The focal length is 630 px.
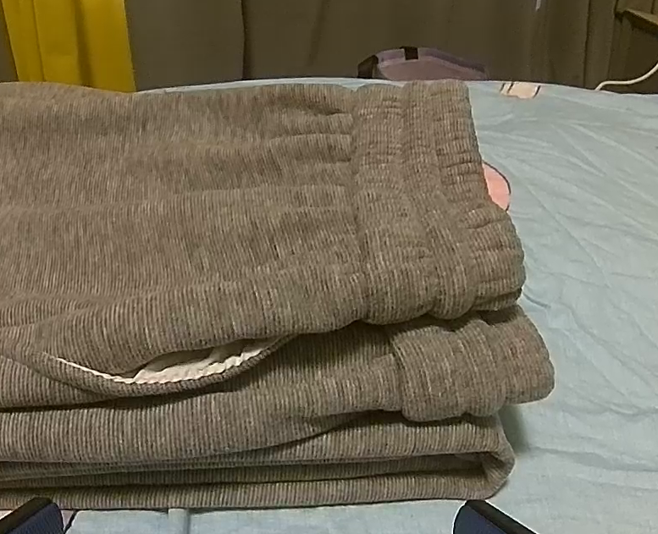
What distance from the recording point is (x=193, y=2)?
40.67 inches

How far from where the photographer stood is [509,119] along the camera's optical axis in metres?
0.473

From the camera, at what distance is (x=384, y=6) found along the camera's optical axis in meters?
1.216

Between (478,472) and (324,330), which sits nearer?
(324,330)

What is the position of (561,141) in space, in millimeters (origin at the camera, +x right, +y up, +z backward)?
(174, 97, -446)

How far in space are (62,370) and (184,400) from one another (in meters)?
0.029

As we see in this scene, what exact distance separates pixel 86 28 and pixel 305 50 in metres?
0.416

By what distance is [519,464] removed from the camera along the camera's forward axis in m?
0.204

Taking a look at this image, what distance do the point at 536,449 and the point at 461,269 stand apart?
0.350ft

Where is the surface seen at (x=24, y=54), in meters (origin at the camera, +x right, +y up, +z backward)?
(-0.561, 0.425, -1.055)

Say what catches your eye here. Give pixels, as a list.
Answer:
- white cable (643, 72)

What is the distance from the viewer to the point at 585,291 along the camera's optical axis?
29.5 centimetres

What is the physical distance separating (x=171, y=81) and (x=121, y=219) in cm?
99.7

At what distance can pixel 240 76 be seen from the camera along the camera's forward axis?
1.125 metres

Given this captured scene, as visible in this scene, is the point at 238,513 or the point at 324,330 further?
the point at 238,513

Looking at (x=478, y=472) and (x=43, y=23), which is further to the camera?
(x=43, y=23)

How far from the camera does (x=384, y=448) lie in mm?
149

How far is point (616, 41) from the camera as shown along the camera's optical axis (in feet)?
4.491
